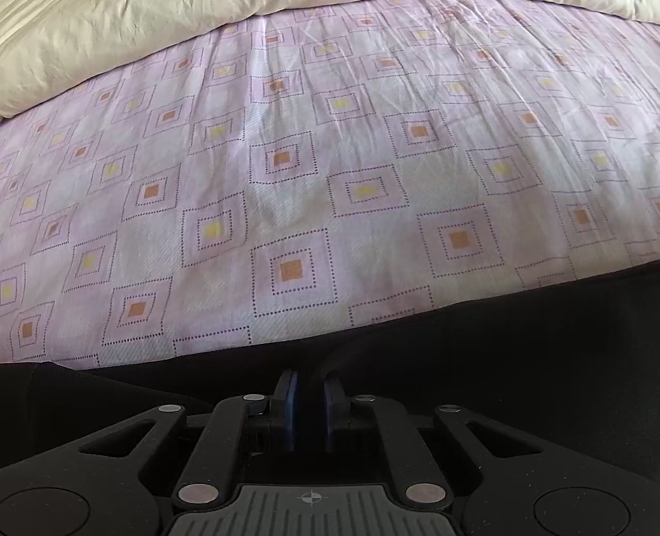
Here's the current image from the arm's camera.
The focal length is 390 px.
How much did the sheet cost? I can't tell the sheet's price from the photo.
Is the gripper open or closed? Nearly closed, with a small gap
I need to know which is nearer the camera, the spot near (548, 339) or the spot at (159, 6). the spot near (548, 339)
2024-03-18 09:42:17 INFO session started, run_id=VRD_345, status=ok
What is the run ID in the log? VRD_345
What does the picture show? A dark gripper points toward black fabric and a pale pinkish sheet patterned with squares, with puffy cream bedding at the top.
